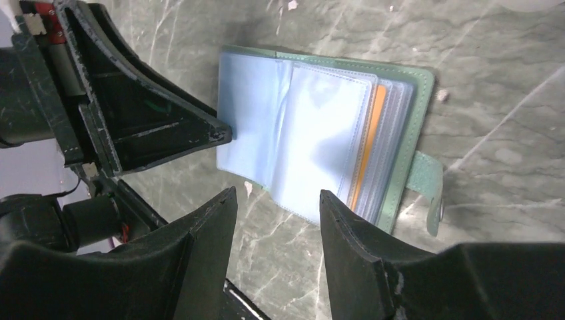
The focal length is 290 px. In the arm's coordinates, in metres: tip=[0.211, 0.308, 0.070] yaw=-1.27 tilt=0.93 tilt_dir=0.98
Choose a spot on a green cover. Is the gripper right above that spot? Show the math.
Green cover: at (426, 180)
Going straight down, the gripper lands at: (326, 177)
Gap right in the picture ~ 0.056 m
Gap up in the picture ~ 0.006 m
Picture right, in the arm's axes = (cos(yaw), sin(yaw)) = (cos(-1.27), sin(-1.27)) = (0.296, -0.955)
Picture up, in the arm's axes = (-sin(yaw), cos(yaw)) = (0.955, 0.296)
Move = gap right * picture right + gap up * picture up = 0.056 * (0.296, -0.955) + 0.006 * (0.955, 0.296) = (0.022, -0.052) m
New position = tip + move = (0.211, 0.308) + (0.022, -0.052) = (0.233, 0.256) m
Distance to move = sqrt(0.022**2 + (-0.052)**2) = 0.056 m
Lined up (within 0.02 m)? 0.056 >= 0.02, so no
